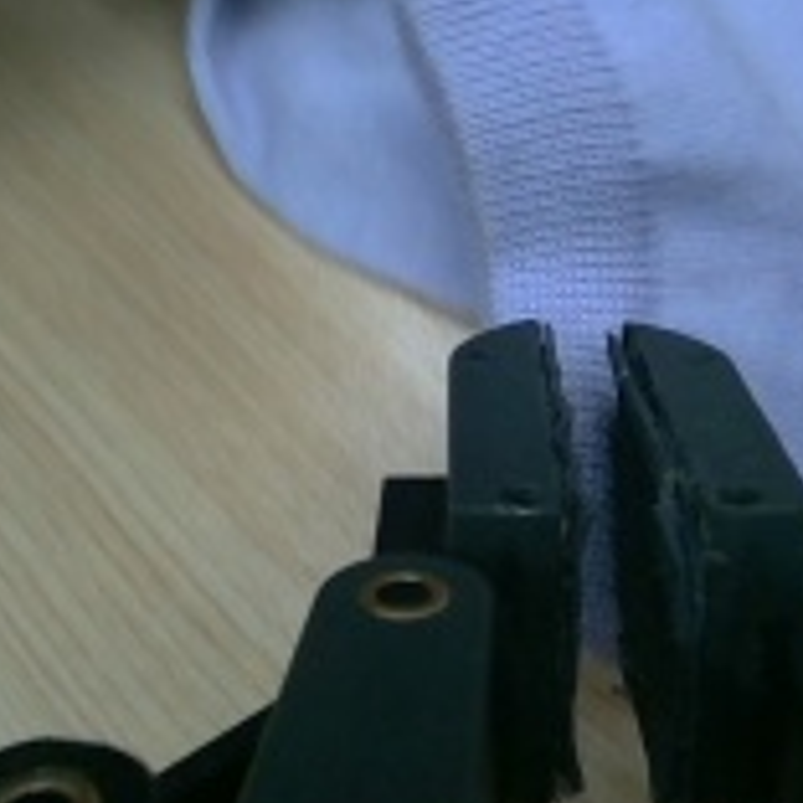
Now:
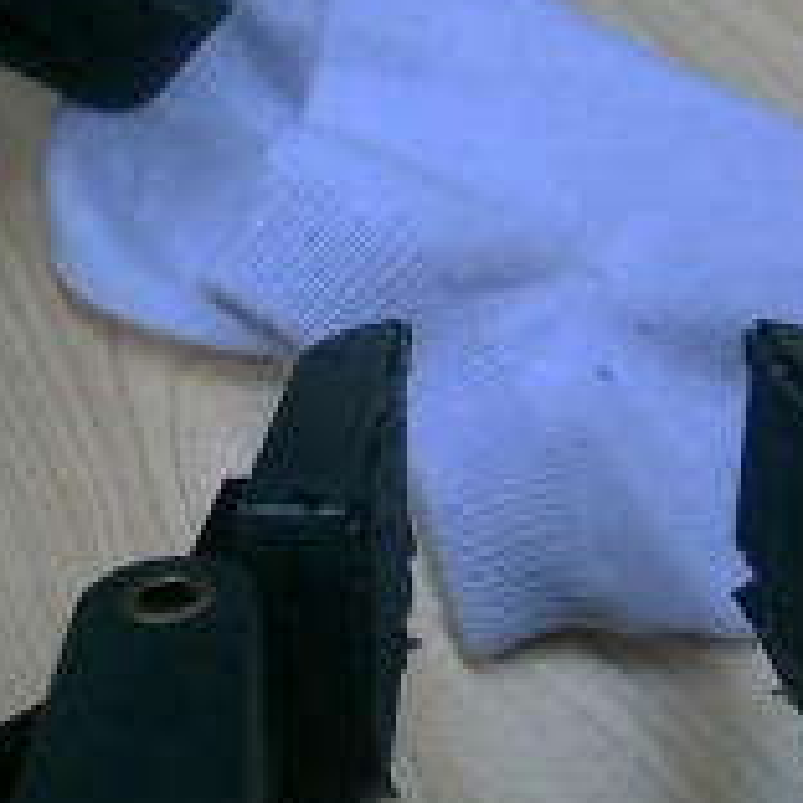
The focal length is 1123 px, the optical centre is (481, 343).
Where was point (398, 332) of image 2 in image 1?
on the gripper
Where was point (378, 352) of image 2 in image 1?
on the gripper
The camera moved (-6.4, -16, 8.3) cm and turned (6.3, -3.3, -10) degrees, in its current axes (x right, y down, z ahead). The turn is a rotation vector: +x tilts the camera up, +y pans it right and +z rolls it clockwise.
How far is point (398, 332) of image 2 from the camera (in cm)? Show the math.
Same point in image 1: it moves with the camera, so can't triangulate
Depth ~ 9.8 cm
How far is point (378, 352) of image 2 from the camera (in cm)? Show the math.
Same point in image 1: it moves with the camera, so can't triangulate
Depth ~ 9.4 cm
